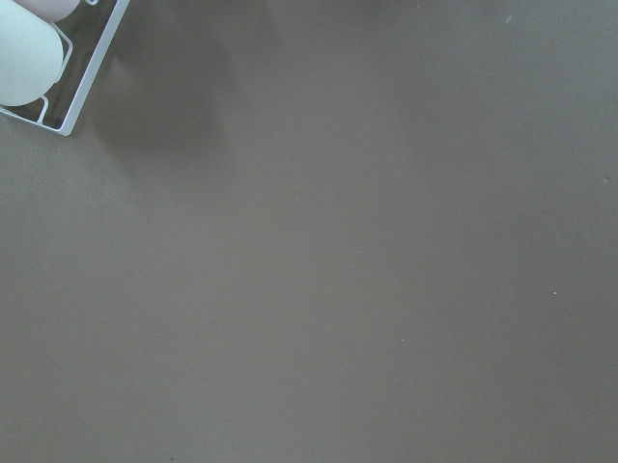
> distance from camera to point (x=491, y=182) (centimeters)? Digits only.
39.5
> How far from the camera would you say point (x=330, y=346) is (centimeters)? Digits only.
39.0
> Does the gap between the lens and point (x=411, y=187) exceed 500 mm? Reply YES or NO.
NO
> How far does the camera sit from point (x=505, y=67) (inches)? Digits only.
16.0
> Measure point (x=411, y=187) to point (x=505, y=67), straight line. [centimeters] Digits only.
14.0
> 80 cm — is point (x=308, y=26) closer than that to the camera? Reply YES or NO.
YES
